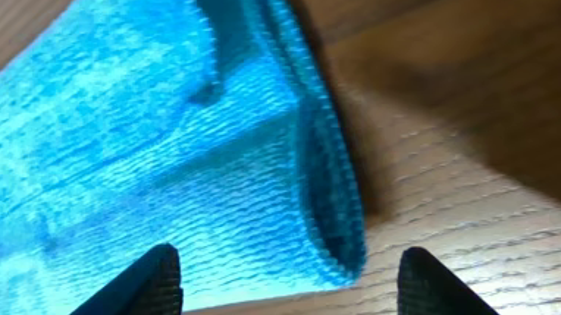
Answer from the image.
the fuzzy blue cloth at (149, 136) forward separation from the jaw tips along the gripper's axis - 6.4 centimetres
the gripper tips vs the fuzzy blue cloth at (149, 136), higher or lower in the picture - lower
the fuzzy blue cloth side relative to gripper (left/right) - left
